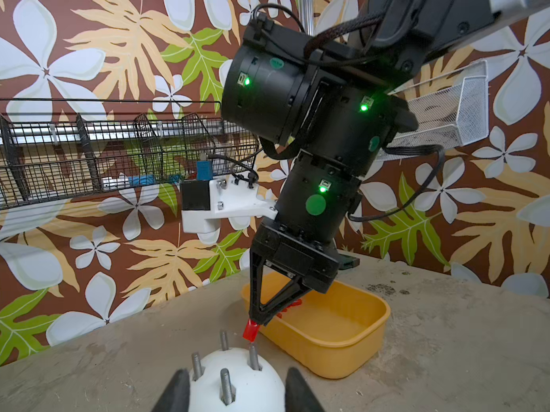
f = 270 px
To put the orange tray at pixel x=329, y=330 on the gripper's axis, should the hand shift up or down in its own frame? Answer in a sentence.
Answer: In the end effector's frame, the vertical direction toward the orange tray at pixel x=329, y=330 is down.
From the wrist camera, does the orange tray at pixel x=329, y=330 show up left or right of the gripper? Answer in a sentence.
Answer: To bring the tool in line with the orange tray at pixel x=329, y=330, nudge it right.
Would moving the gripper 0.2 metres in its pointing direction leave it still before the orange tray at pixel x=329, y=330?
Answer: Yes
